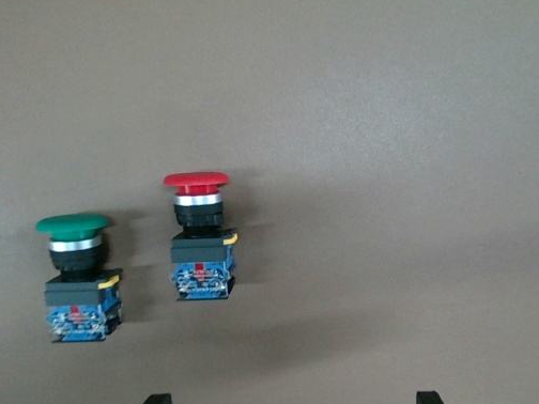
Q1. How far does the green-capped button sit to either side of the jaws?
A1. From here, 139 millimeters to the left.

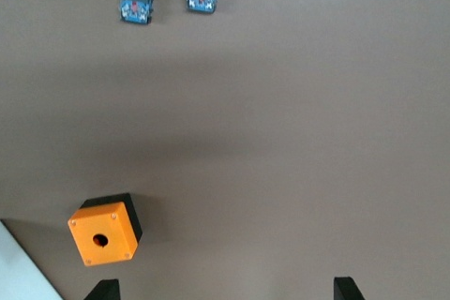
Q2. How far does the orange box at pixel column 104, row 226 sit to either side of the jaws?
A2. From here, 191 millimeters to the left.

